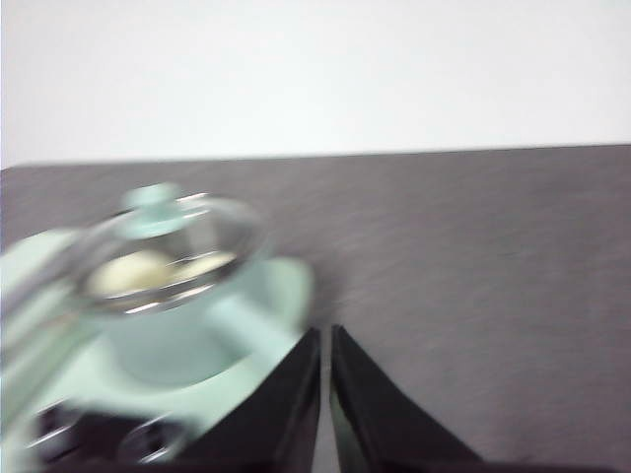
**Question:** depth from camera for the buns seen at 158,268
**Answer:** 37.9 cm

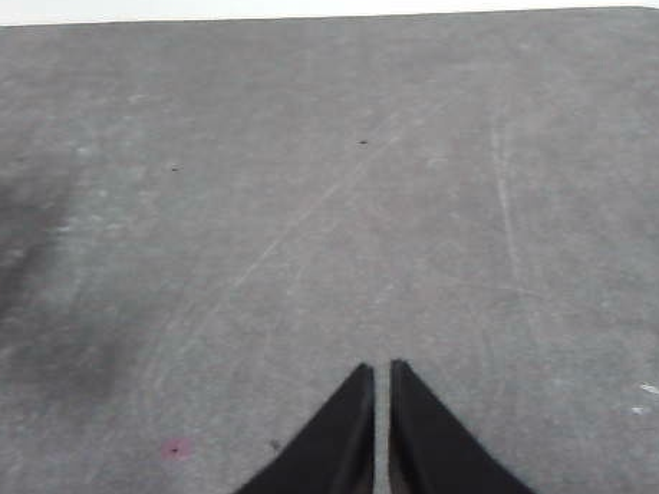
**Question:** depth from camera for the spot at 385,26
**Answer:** 65.7 cm

